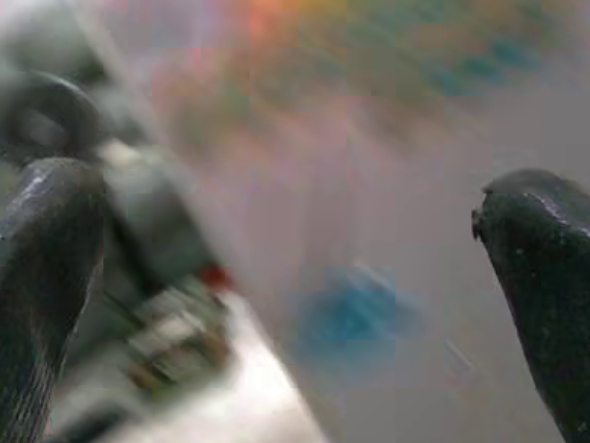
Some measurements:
### Can you tell how far the point at (578, 375) is from the camera in millimeters? Spell it out.
eighty-one millimetres

### Tell me how much more distant the point at (301, 75) is than the point at (534, 286). Answer in millimeters. Spell it out.
one hundred eighty-three millimetres

### What is the distance between the camera and the point at (531, 317) in millimeters? Spell it out.
ninety-two millimetres

### Is the point at (171, 95) further back in the scene than the point at (539, 306)? Answer yes or no.
yes

### The point at (251, 75) is how far from the camera in millimeters? Spell it out.
two hundred seventy-one millimetres

